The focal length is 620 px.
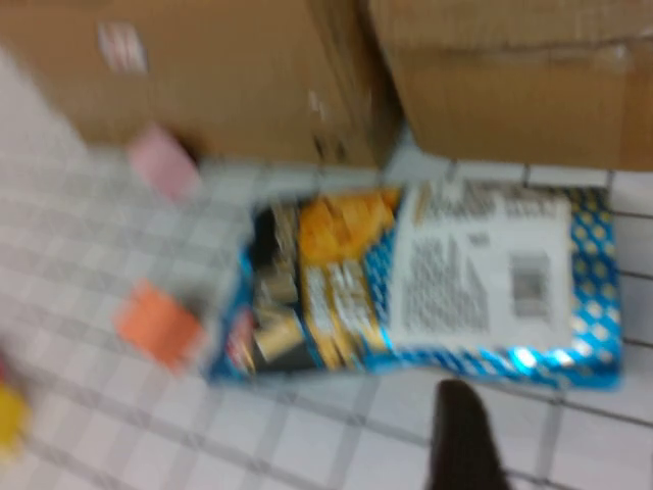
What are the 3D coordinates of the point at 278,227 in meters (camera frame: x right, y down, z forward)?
(-0.031, -0.021, 0.416)

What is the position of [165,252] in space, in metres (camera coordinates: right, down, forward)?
(-0.122, -0.005, 0.476)

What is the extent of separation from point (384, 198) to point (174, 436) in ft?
0.642

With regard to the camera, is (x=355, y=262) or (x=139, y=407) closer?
(x=355, y=262)

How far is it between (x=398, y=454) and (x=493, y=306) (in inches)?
3.66

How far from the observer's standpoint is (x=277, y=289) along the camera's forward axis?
1.256ft

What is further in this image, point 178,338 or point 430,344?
point 178,338

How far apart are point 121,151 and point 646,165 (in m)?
0.402

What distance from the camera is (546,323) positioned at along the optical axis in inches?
11.69

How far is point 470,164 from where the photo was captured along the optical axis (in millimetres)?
416

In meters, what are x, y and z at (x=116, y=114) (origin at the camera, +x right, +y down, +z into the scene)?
(-0.160, -0.111, 0.479)

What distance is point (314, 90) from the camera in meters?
0.377

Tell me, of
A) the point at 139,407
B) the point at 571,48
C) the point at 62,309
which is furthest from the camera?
the point at 62,309

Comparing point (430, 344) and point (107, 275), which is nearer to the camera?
point (430, 344)

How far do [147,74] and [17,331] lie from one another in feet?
0.754

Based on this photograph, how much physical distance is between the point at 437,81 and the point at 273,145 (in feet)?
0.436

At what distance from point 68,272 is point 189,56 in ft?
0.711

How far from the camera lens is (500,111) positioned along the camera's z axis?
0.363m

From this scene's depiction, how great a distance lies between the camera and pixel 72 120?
0.519 meters

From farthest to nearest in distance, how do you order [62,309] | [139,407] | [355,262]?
[62,309]
[139,407]
[355,262]

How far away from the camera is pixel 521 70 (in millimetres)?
331

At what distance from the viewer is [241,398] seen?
0.381m

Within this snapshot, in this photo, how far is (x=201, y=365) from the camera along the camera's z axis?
40.6cm
